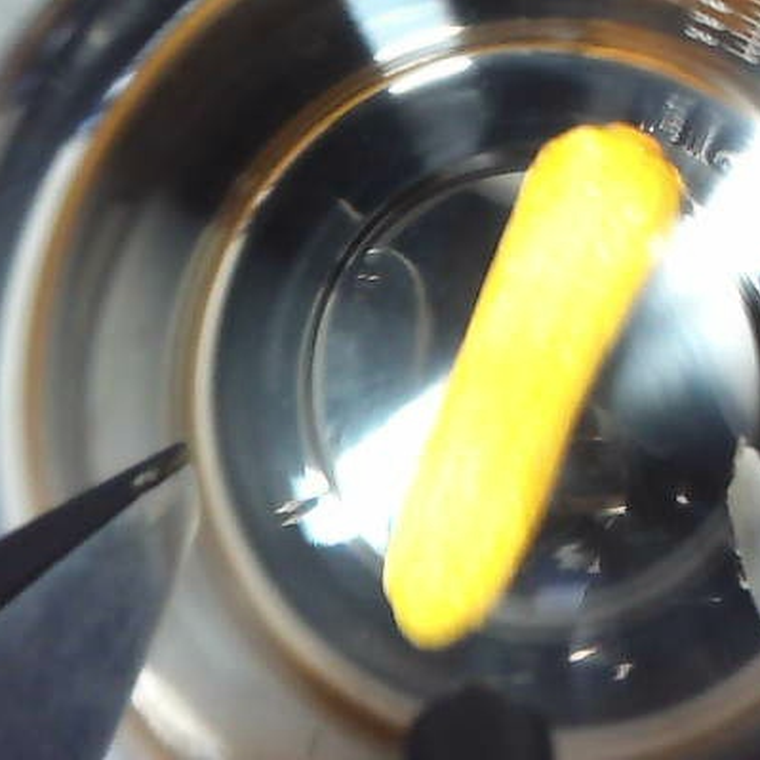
Report the steamer at (67, 229)'s offset above or below the gripper's aim line in the gripper's own frame. I'd say 2 cm up.
What's the distance between the gripper's fingertips and the yellow corn at (530, 368)? The yellow corn at (530, 368) is 7 cm away.
Is the gripper going to be short of the steamer at (67, 229) even after moving 3 cm in the direction it points? yes
left or right to line up w/ the steamer at (67, 229)? The steamer at (67, 229)? left.
